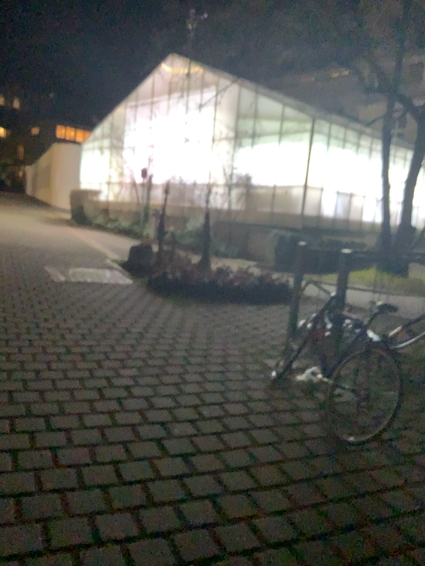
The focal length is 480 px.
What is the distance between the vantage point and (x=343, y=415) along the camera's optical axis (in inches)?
138

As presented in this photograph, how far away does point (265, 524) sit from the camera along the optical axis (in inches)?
87.7

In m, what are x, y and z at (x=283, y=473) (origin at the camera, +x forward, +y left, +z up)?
(2.66, -0.40, -1.10)

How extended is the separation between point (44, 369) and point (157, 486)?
66.4 inches

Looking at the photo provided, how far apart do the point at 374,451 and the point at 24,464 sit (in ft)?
6.85

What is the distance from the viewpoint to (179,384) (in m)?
3.74

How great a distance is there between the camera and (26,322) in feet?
15.7

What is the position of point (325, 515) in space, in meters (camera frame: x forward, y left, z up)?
(2.35, -0.56, -1.17)

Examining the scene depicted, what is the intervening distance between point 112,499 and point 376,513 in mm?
1313

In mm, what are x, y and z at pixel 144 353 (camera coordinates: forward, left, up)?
(4359, 618, -703)

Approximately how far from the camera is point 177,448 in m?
2.77

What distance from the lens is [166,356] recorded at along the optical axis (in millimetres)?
4383

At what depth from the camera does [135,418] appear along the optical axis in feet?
10.1

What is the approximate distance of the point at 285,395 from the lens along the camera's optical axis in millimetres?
3748

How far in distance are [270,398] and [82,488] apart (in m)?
1.75

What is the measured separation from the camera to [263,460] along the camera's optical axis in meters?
2.78
